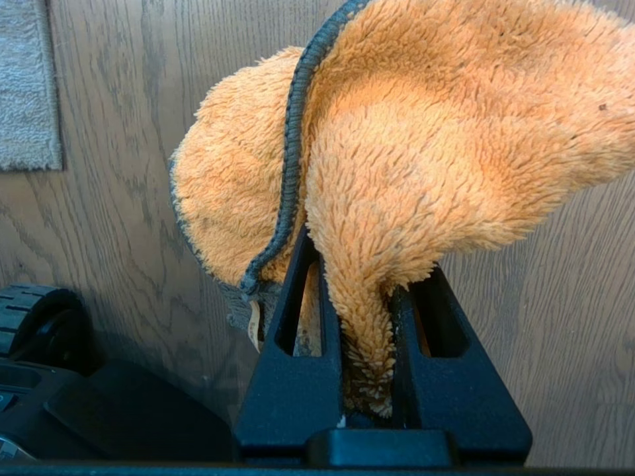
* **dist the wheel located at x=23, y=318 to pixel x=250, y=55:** 348 mm
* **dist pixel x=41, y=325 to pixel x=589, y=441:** 695 mm
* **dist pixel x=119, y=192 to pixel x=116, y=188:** 6 mm
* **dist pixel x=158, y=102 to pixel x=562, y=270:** 490 mm
